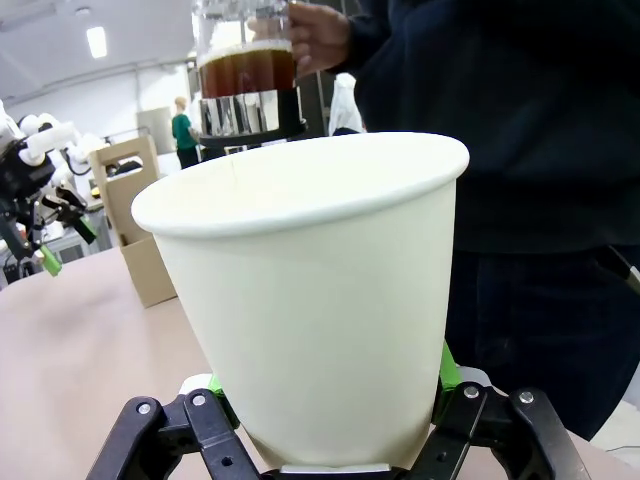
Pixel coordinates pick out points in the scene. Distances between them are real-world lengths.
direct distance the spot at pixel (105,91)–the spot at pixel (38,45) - 81.2 inches
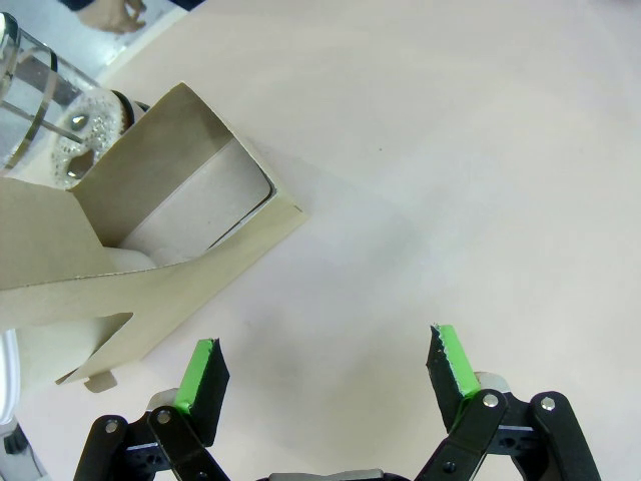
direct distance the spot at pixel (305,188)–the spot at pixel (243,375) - 5.4 inches
